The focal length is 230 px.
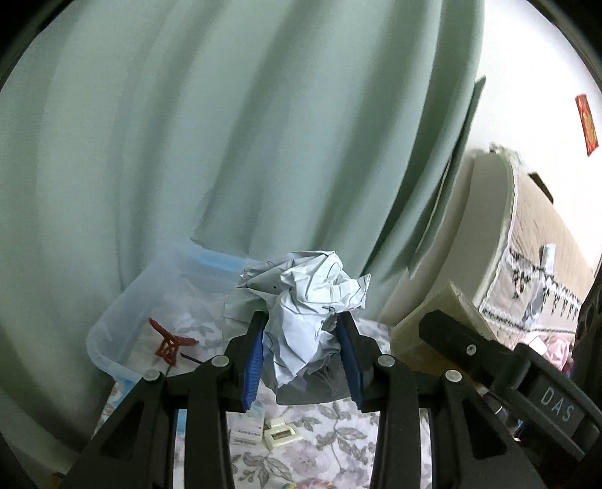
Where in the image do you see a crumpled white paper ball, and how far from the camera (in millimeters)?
(304,301), 94 millimeters

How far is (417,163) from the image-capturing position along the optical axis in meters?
0.416

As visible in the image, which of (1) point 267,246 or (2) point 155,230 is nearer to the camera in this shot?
(2) point 155,230

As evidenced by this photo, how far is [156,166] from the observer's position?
1.106ft

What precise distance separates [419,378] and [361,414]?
0.389m

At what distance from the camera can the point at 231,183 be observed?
0.429m

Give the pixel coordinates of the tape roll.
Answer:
(440, 301)

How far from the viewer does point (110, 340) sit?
0.676 feet

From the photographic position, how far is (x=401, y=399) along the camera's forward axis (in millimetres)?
55

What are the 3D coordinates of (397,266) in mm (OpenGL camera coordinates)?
(240, -21, -541)

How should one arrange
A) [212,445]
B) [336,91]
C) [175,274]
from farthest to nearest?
[175,274] > [336,91] > [212,445]

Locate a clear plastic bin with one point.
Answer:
[113,349]

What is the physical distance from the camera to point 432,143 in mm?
389

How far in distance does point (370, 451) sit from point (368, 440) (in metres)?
0.023

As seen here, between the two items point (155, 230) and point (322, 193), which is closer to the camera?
point (155, 230)

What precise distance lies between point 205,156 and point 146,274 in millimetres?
248

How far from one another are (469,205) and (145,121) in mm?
723

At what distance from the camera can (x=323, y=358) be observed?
102mm

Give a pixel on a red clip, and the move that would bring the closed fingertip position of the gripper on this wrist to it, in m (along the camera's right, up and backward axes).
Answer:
[167,344], offset (-0.243, -0.123, -0.216)

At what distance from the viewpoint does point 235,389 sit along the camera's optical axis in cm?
6.6

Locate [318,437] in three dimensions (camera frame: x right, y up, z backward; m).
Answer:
(0.028, -0.297, -0.297)
